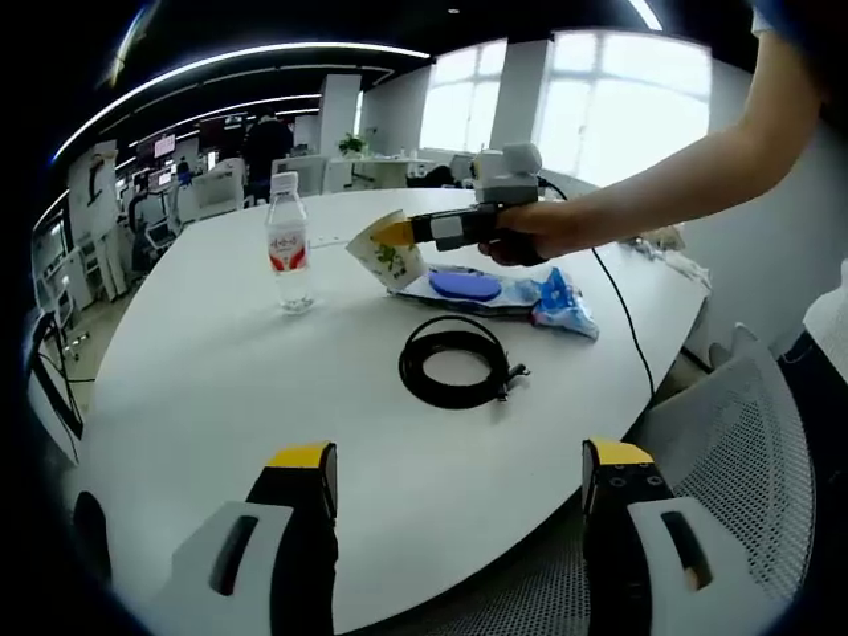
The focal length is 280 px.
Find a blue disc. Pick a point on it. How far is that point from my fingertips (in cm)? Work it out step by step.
Where the fingertips would meet: at (446, 435), depth: about 12.4 cm
Blue disc: at (465, 284), depth: about 41.7 cm
Ahead = object depth - fingertip depth = 41.7 - 12.4 = 29.3 cm
Right of the fingertips: about 2.3 cm
Down from the fingertips: about -11.5 cm
Straight-line distance = sqrt(ahead^2 + right^2 + down^2) = sqrt(29.3^2 + 2.3^2 + (-11.5)^2) = 31.6 cm
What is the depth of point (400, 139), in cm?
430.7
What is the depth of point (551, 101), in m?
1.995
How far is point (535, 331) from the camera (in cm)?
36.5
